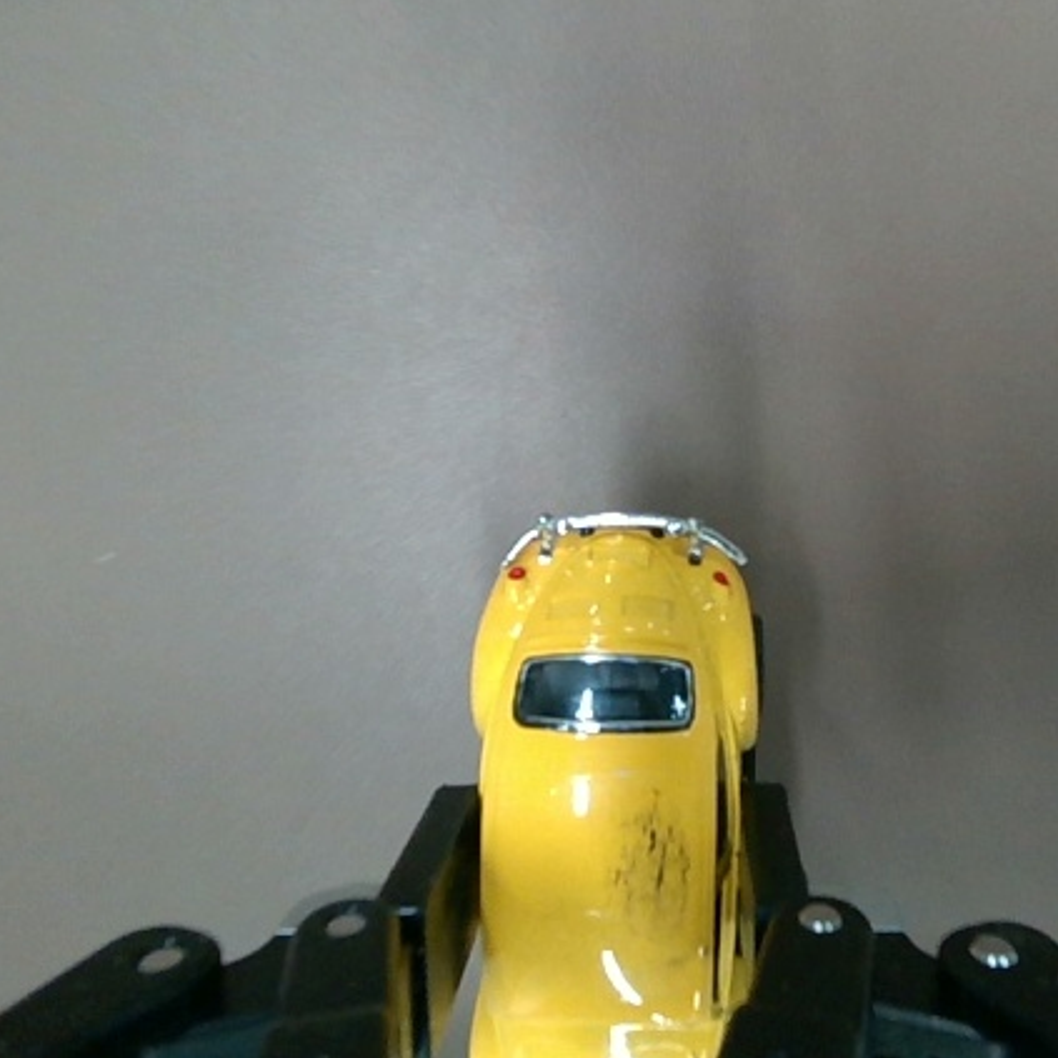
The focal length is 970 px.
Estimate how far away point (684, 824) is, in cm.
13.4
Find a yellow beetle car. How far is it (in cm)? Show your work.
Pixel: (614, 661)
Opposite edges: (481, 786), (739, 786)
Size in the image = 739 − 481 = 258 px
Actual size ≈ 3.7 cm
Depth = focal length × actual size / size in the image = 970 × 3.7 / 258 = 13.9 cm
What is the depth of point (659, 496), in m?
0.234
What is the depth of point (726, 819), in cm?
14.0
